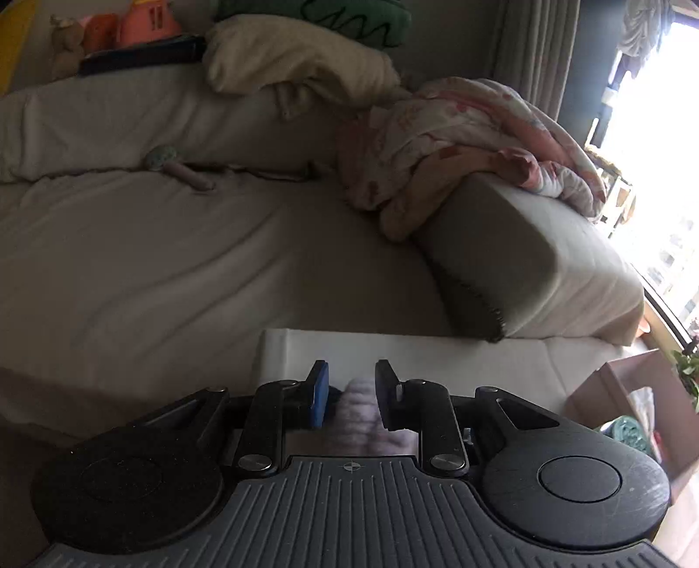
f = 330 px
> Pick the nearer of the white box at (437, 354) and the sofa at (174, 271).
Should be the white box.
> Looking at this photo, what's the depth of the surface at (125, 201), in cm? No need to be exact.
It's roughly 52 cm from the lens.
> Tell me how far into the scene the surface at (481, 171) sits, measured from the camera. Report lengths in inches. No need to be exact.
The surface at (481, 171) sits about 18 in away.
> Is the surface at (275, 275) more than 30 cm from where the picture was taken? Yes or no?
Yes
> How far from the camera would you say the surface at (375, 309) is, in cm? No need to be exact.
45 cm from the camera.
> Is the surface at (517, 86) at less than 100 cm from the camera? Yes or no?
Yes
